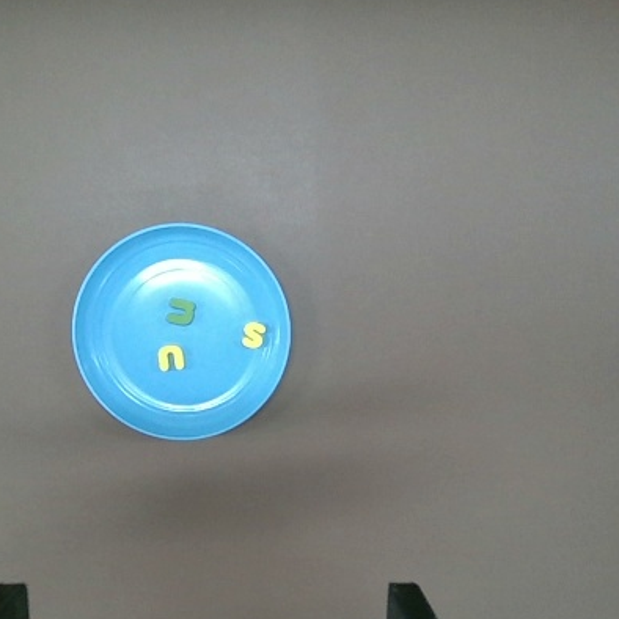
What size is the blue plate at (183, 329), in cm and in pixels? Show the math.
Real size ≈ 19.7 cm
Edges: (181, 223), (181, 439)
Apparent size = 439 - 223 = 216 px
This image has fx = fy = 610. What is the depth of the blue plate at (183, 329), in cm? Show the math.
Distance = focal length * real size / apparent size = 610 * 19.7 / 216 = 55.6 cm
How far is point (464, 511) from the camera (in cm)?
61.0
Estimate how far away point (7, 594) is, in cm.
14.0
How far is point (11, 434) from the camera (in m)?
0.583
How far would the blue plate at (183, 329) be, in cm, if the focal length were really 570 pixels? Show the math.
Distance = focal length * real size / apparent size = 570 * 19.7 / 216 = 52.0 cm
